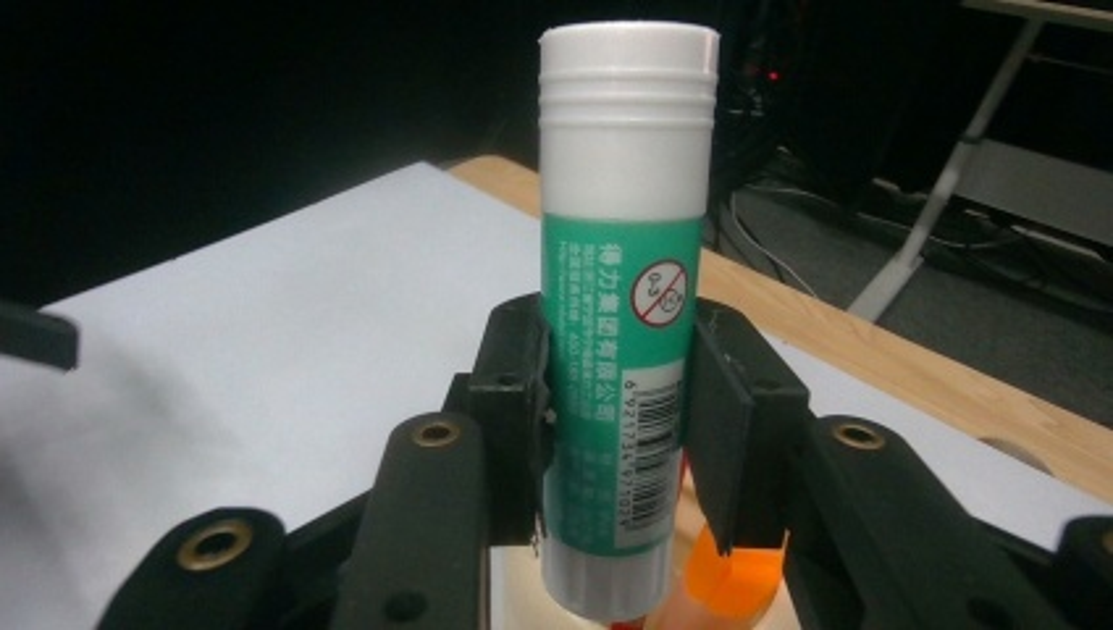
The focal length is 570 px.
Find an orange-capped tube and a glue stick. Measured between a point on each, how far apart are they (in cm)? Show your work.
Orange-capped tube: pixel (725, 594), depth ≈ 16.5 cm
Glue stick: pixel (628, 72), depth ≈ 7.5 cm
Difference across the image ≈ 12.0 cm
Depth difference = 16.5 - 7.5 = 9.0 cm
Straight-line distance = √(difference across the image² + depth difference²) = √(12.0² + 9.0²) = 15.0 cm
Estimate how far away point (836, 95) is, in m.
1.691
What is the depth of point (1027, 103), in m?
1.296
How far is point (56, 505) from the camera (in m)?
0.283
